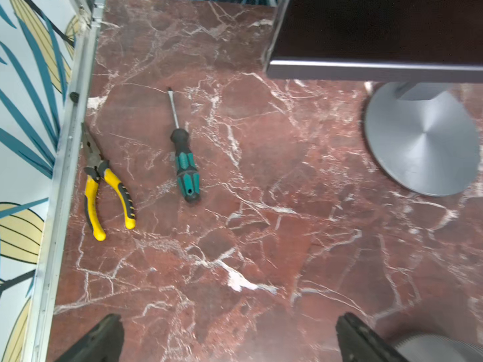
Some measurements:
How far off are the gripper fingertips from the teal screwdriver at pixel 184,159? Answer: The teal screwdriver at pixel 184,159 is 23.6cm away.
